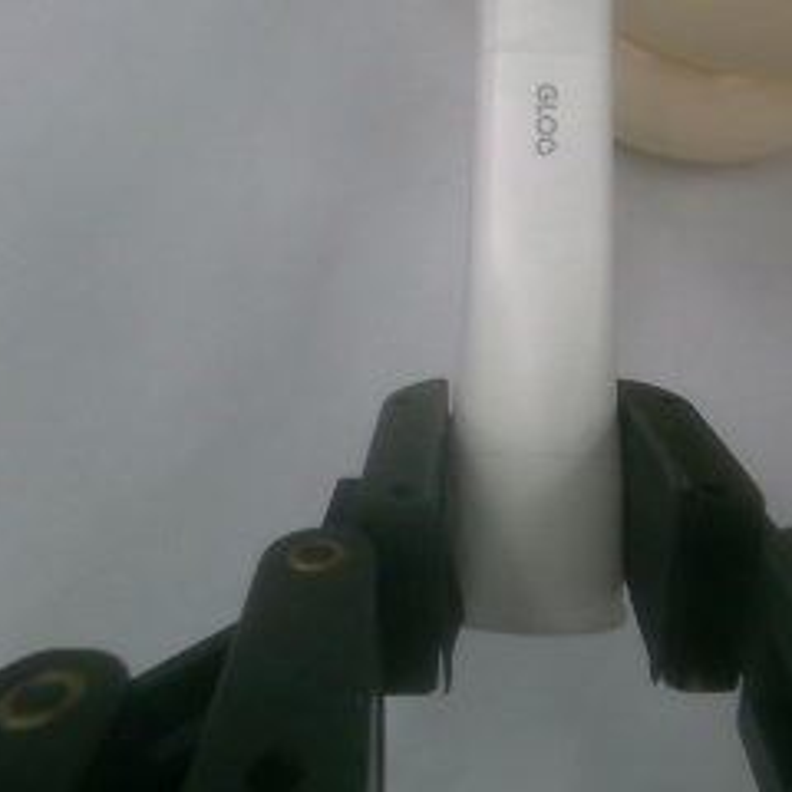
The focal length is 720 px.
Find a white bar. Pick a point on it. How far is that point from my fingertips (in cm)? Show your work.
Where the fingertips would meet: at (523, 444), depth ≈ 11.4 cm
White bar: at (536, 384), depth ≈ 8.2 cm
Ahead = object depth - fingertip depth = 8.2 - 11.4 = -3.2 cm
Right of the fingertips ≈ -0.1 cm
Down from the fingertips ≈ -0.9 cm
Distance = √(ahead² + right² + down²) = √((-3.2)² + (-0.1)² + (-0.9)²) = 3.3 cm
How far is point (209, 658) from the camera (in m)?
0.064
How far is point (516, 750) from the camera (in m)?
0.149
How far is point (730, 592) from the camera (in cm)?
6.9
